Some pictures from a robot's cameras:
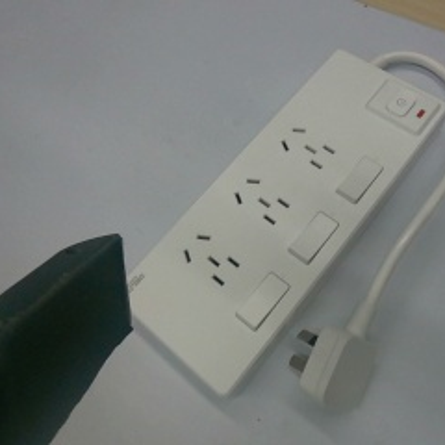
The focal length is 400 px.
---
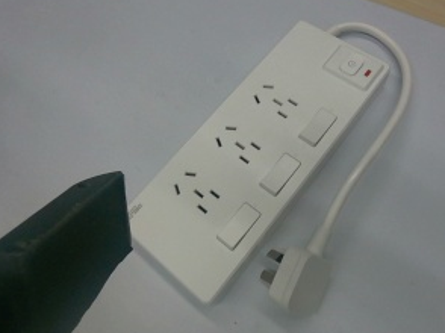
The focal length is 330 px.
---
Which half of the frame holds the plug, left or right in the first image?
Right.

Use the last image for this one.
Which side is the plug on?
Right.

